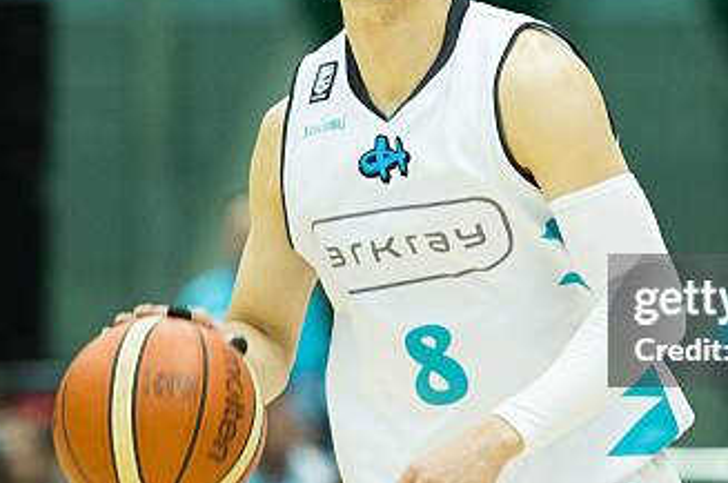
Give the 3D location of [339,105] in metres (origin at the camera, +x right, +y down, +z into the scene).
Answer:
(-0.04, -0.21, 8.78)

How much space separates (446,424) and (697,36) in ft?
46.1

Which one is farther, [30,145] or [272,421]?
[30,145]

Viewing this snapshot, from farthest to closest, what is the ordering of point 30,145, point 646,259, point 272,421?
point 30,145 > point 272,421 > point 646,259

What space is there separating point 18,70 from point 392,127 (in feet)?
38.9

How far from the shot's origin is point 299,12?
870 inches

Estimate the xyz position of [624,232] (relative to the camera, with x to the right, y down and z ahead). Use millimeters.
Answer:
(386, -13, 8268)

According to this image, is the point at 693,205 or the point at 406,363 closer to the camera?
the point at 406,363

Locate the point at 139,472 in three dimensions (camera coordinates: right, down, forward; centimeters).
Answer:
(-35, 36, 862)

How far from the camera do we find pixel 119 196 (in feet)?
72.8

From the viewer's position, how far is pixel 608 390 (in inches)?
323

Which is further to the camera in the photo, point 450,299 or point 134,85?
point 134,85

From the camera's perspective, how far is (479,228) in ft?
27.9

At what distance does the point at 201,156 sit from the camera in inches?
882

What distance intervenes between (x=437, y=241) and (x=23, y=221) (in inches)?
485

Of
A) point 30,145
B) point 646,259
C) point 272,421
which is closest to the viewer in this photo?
point 646,259

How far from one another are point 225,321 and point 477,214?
80 cm

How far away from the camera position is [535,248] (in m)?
8.54

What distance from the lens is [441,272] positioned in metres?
8.52

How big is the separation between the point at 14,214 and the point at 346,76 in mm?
11954

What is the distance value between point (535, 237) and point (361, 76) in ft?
1.51

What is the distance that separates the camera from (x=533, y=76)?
839 centimetres

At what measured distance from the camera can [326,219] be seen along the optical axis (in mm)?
8683
